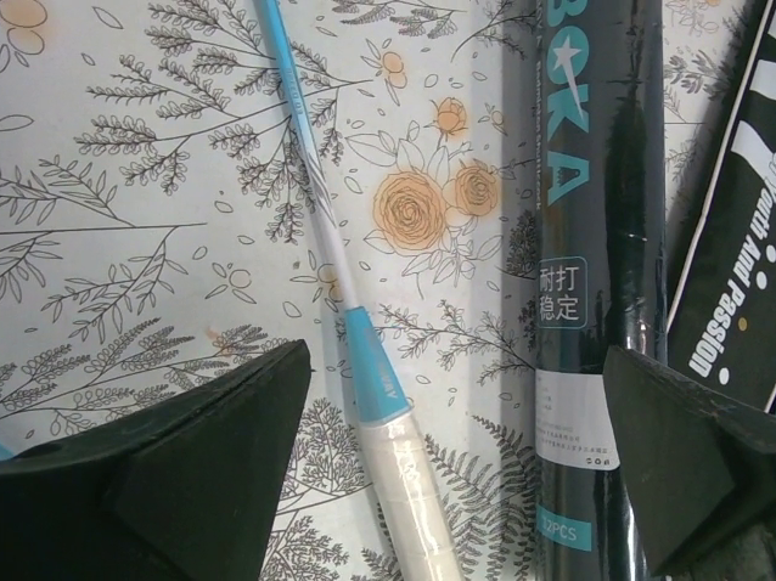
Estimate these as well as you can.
Prompt: I need the image direction: is the black tube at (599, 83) up or down from the white-wrapped racket handle in this shot?
Response: Up

Prompt: one word, left or right: which side of the white-wrapped racket handle is the black tube on in the picture?
Response: Right

